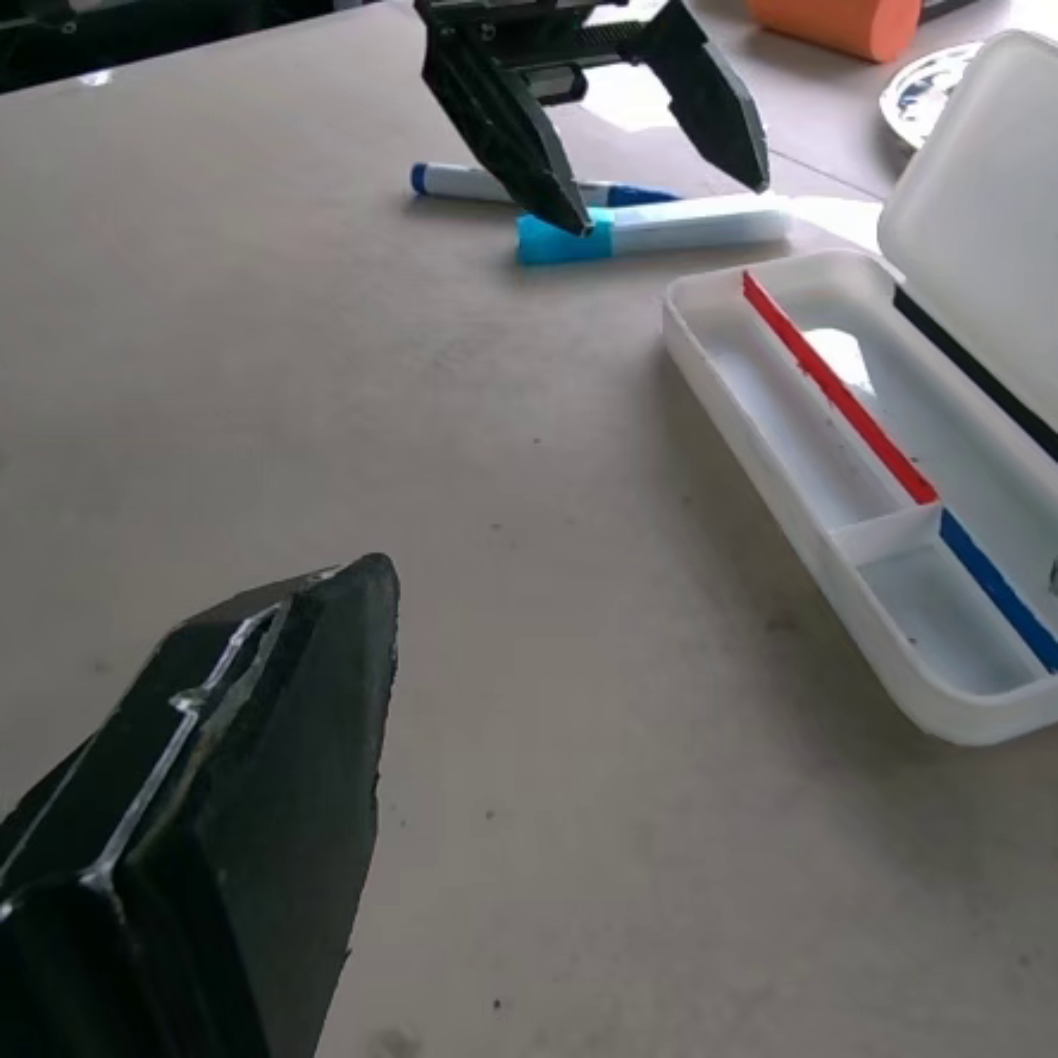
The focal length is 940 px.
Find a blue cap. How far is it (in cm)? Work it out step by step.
Position in the image: (542, 249)
Opposite edges: (518, 242), (611, 232)
Size in pixels = sqrt((611 - 518)^2 + (242 - 232)^2) = 94 px
Real size: about 3.8 cm
Distance = focal length * real size / size in pixels = 940 * 3.8 / 94 = 38.0 cm
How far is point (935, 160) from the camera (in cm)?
30.4
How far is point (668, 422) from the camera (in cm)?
31.3
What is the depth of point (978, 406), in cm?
30.5
